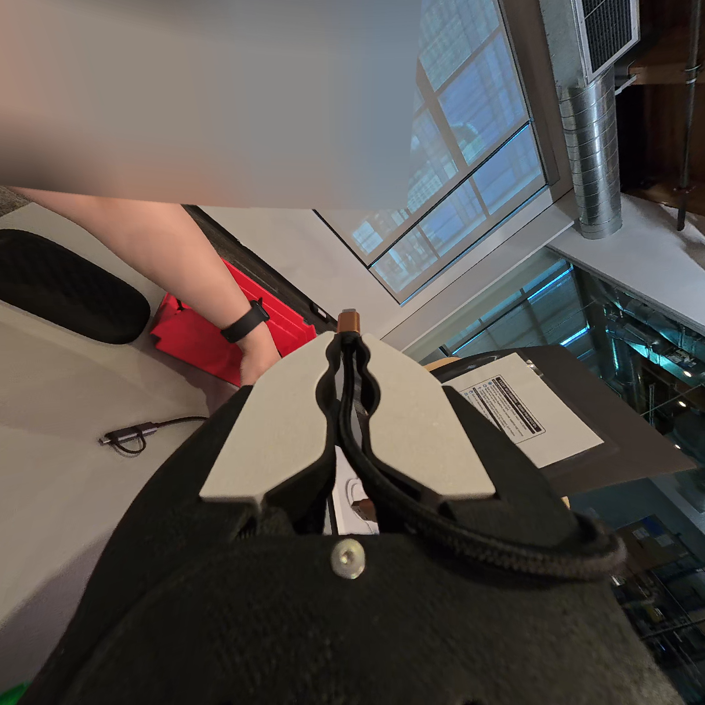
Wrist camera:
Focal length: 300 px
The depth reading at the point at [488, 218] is 3.4 m.
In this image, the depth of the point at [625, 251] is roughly 2.7 m.
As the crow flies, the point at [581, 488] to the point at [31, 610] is 0.6 m.
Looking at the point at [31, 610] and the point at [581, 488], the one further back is the point at [581, 488].
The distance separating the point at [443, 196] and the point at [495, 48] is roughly 1.1 m.
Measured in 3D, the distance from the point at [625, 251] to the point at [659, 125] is 1.0 m.
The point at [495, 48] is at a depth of 2.4 m.
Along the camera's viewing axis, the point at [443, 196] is 3.1 m out.
